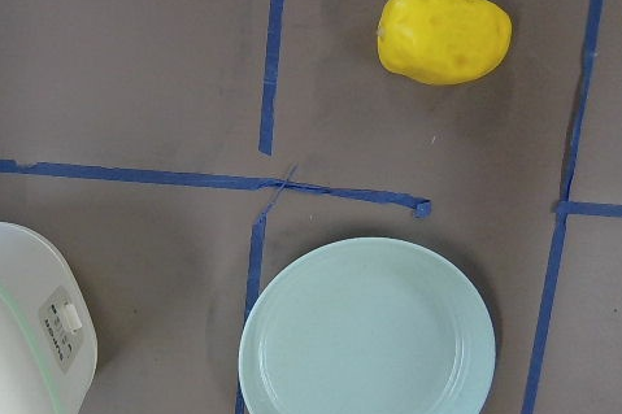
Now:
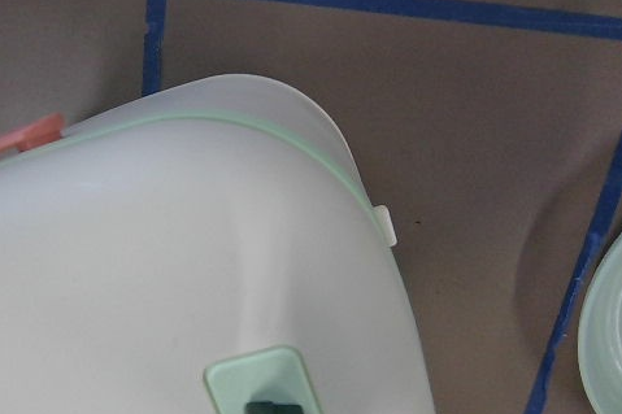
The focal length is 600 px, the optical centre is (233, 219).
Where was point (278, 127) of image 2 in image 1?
out of view
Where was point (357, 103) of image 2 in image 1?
[83, 235]
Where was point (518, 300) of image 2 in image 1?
[211, 361]
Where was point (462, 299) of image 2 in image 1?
[174, 364]
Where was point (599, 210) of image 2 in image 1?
[248, 295]
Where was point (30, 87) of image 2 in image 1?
out of view
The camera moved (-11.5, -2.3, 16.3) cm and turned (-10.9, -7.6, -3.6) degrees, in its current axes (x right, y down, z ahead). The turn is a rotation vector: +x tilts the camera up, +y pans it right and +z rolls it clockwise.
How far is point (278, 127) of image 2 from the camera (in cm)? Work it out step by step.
In image 1: out of view, so can't triangulate
Estimated depth ≈ 16.1 cm
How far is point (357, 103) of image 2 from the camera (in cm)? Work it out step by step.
In image 1: (83, 235)
Lens distortion: small
Corrected for the turn = (83, 235) rotated by (10.9, 7.6, 3.6) degrees = (167, 114)
Parallax in x = 167 - 357 = -190 px
Pixels from centre = 167 - 233 = -66 px
Depth = (focal length · move right - pixels from centre · move ahead) / parallax = (600 · (-11.5) - (-66) · 16.3) / (-190) = (-6900 - (-1075.8)) / (-190) = -5824.2 / (-190) = 30.7 cm
